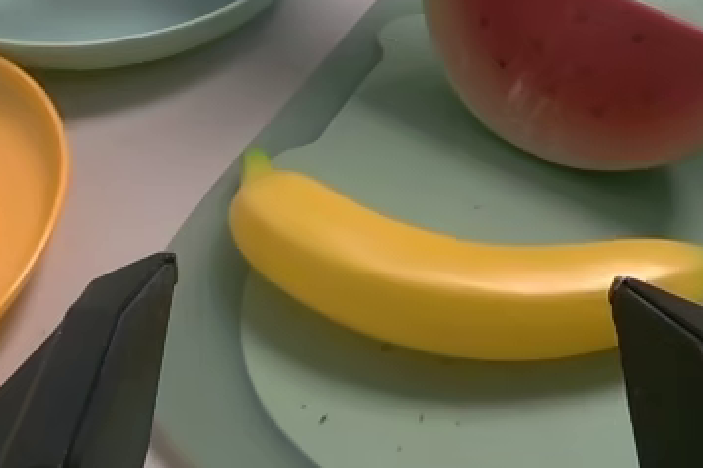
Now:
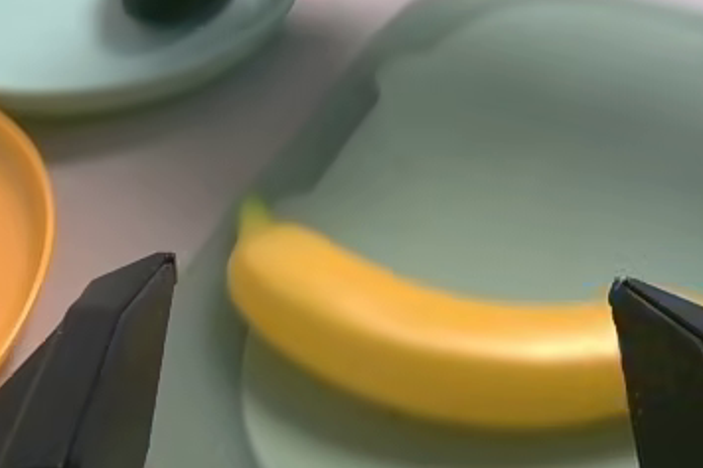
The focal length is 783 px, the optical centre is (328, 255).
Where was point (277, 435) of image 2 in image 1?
[273, 365]
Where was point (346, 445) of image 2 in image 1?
[338, 376]
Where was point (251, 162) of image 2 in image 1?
[259, 116]
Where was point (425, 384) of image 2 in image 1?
[411, 318]
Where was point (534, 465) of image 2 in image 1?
[514, 397]
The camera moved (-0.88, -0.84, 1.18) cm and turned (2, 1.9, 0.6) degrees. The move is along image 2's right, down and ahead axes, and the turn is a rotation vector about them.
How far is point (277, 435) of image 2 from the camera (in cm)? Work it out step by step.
Match in image 1: (273, 365)
Lens distortion: small
Without the rotation = (273, 365) rotated by (-2, -1.9, -0.6) degrees = (248, 394)
Parallax in y = 394 − 435 = -41 px
Pixels from centre = 394 − 255 = 139 px
Depth = (focal length × move down − pixels from centre × move ahead) / parallax = (783 × (-0.84) − 139 × 1.18) / (-41) = (-657.72 − 164.02) / (-41) = -821.74 / (-41) = 20.0 cm
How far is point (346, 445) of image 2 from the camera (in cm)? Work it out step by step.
Match in image 1: (338, 376)
Lens distortion: small
Without the rotation = (338, 376) rotated by (-2, -1.9, -0.6) degrees = (313, 404)
Parallax in y = 404 − 445 = -41 px
Pixels from centre = 404 − 255 = 149 px
Depth = (focal length × move down − pixels from centre × move ahead) / parallax = (783 × (-0.84) − 149 × 1.18) / (-41) = (-657.72 − 175.82) / (-41) = -833.54 / (-41) = 20.3 cm
